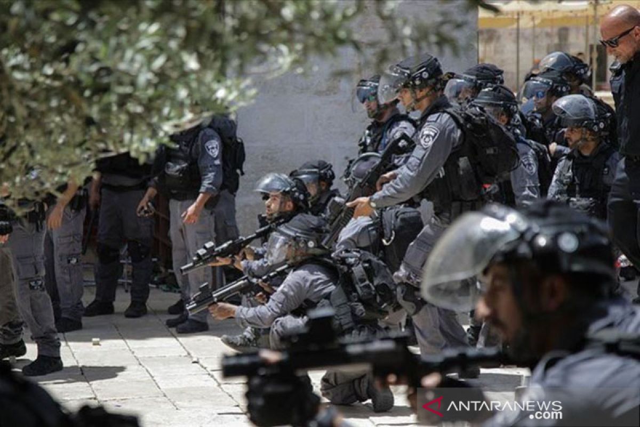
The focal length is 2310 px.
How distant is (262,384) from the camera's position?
5242 mm

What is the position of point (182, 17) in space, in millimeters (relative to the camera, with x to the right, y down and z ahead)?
(-305, -433, 5105)

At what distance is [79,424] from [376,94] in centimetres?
1124

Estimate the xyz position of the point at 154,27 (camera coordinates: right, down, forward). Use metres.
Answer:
(-0.37, -0.41, 5.11)

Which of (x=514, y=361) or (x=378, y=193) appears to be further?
(x=378, y=193)

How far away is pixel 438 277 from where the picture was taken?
5.78m

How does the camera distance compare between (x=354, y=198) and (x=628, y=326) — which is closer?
(x=628, y=326)

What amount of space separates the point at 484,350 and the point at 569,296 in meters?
0.85

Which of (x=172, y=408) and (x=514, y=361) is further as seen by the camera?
(x=172, y=408)

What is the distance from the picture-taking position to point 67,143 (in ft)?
19.2

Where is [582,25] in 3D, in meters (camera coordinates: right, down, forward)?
(3.64, -2.61, 32.09)

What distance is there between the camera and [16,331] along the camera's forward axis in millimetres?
15258

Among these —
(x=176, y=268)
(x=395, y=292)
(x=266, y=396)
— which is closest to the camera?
(x=266, y=396)

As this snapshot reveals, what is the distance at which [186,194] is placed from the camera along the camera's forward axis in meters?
17.9

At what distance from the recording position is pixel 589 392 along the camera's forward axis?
5070mm

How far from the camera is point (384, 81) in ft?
49.6

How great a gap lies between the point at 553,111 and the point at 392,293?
3.11 metres

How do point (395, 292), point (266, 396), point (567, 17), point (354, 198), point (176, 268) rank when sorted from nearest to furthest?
point (266, 396) < point (395, 292) < point (354, 198) < point (176, 268) < point (567, 17)

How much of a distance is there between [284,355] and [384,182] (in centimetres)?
907

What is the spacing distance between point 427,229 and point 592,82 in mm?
13462

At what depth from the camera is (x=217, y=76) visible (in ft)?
18.2

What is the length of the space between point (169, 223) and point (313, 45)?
50.5 ft

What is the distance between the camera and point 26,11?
16.6ft
